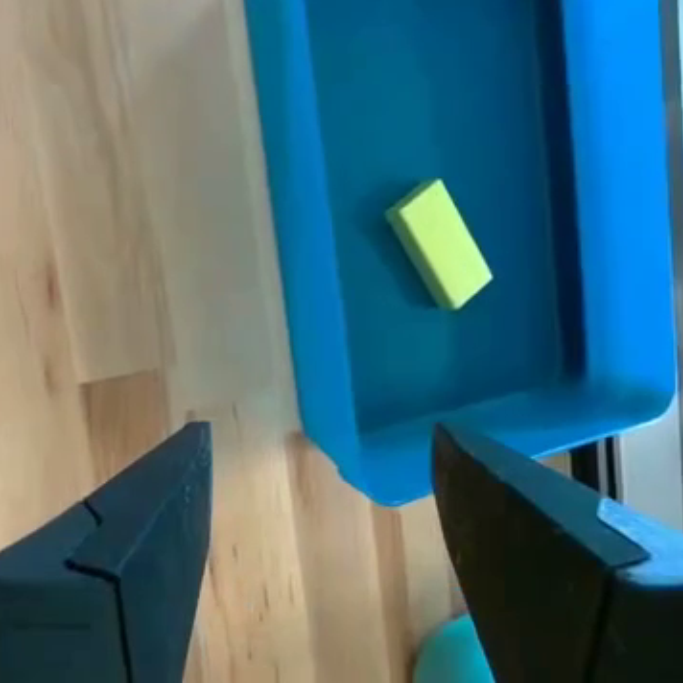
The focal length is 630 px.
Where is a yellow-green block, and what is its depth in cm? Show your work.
Position in the image: (440, 242)
Opposite edges: (411, 193), (470, 300)
Span in pixels = √((470 − 411)² + (300 − 193)²) = 122 px
Real span ≈ 6.4 cm
Distance = focal length × real span ÷ span in pixels = 630 × 6.4 ÷ 122 = 33.0 cm
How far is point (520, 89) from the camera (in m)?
0.34
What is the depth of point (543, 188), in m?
0.35
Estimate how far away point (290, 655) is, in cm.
32.2
